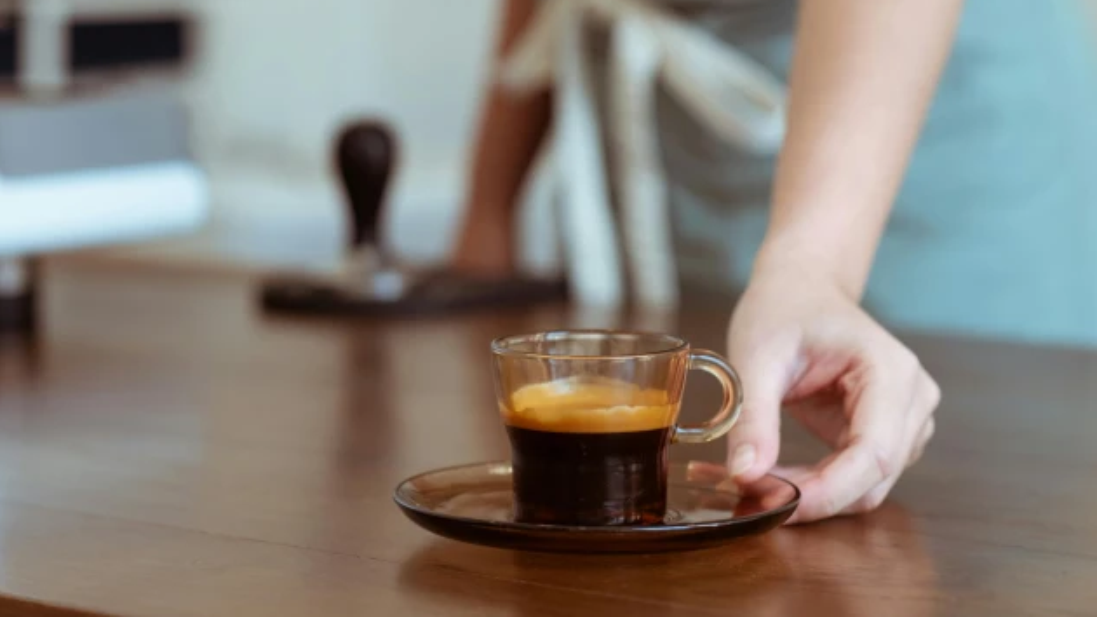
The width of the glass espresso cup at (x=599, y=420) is 3 inches.
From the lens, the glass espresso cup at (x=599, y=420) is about 39 inches away.
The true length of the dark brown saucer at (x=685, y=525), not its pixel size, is 5 inches.
